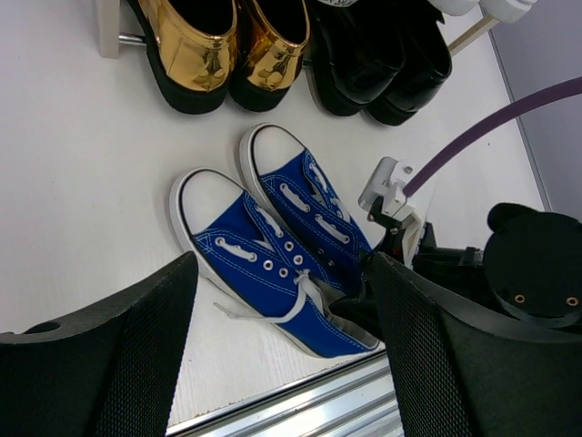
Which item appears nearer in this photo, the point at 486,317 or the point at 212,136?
the point at 486,317

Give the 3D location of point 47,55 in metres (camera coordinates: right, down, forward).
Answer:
(-0.239, -0.161, 0.345)

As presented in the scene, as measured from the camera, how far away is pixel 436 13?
1.522 ft

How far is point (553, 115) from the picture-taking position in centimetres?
73.0

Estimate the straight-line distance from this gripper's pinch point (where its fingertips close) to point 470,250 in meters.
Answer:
0.189

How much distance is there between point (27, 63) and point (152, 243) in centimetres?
20.7

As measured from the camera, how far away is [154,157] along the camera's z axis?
368mm

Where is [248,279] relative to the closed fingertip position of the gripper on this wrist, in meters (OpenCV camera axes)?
(-0.039, 0.039, 0.198)

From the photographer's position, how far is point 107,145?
13.79 inches

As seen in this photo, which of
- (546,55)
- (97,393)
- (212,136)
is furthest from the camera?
(546,55)

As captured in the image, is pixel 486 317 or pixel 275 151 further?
pixel 275 151

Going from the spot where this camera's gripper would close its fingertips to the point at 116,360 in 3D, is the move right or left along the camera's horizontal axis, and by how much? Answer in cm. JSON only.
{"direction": "left", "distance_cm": 3.6}

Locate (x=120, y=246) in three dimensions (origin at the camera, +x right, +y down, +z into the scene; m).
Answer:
(-0.162, 0.024, 0.336)

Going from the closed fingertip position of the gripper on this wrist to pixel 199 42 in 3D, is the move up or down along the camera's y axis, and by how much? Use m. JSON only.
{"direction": "up", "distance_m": 0.165}

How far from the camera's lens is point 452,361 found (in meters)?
0.079

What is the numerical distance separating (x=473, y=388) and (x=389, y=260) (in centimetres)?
6.8

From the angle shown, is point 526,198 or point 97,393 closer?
point 97,393

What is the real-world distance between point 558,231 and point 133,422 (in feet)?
0.685

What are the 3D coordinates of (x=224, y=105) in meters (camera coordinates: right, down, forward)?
(-0.079, -0.134, 0.416)

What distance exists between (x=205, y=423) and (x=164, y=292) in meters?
0.285

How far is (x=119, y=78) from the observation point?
1.213 ft

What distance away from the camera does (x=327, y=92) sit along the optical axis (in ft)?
1.477

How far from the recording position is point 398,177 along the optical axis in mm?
247

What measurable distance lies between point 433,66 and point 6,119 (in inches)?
17.65

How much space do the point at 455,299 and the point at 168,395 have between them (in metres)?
0.093

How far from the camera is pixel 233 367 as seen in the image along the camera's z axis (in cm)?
35.7

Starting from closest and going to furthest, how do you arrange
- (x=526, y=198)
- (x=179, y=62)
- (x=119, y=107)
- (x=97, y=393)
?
(x=97, y=393) < (x=179, y=62) < (x=119, y=107) < (x=526, y=198)
